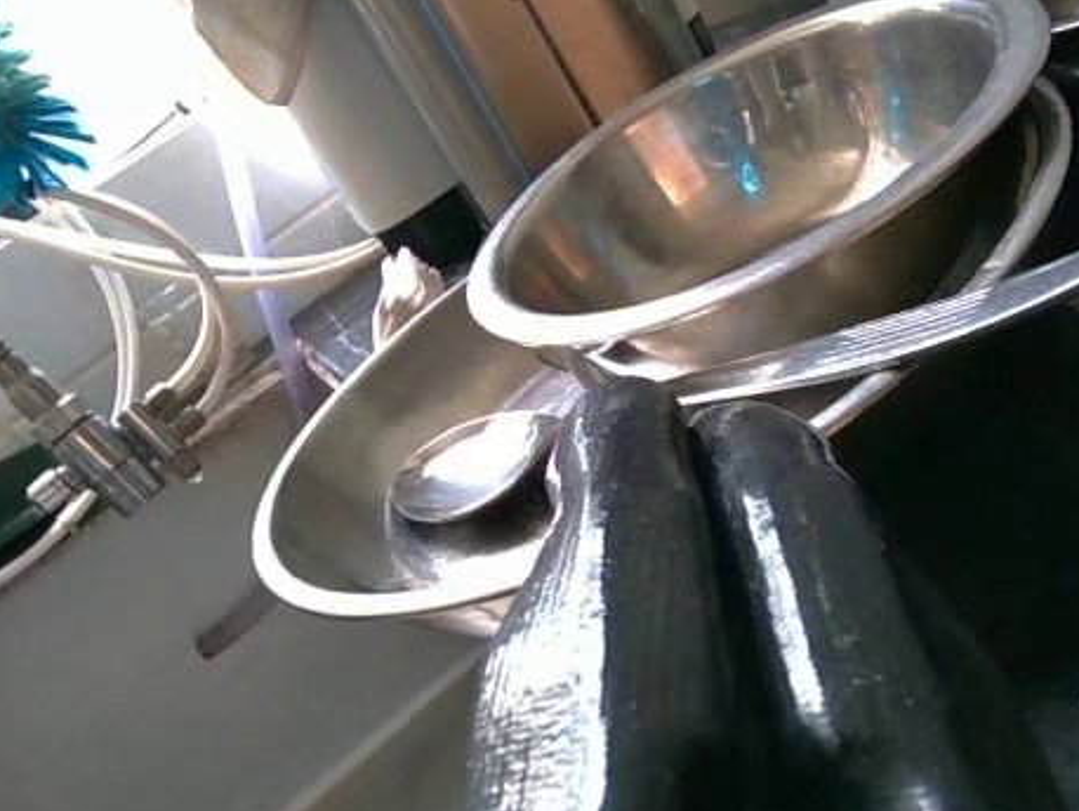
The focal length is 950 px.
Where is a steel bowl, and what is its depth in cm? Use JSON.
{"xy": [788, 192], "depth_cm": 22.0}
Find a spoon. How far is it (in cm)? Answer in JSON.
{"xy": [470, 467], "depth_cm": 22.6}
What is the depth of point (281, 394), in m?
0.504
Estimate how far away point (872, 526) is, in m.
0.070
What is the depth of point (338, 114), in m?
0.431
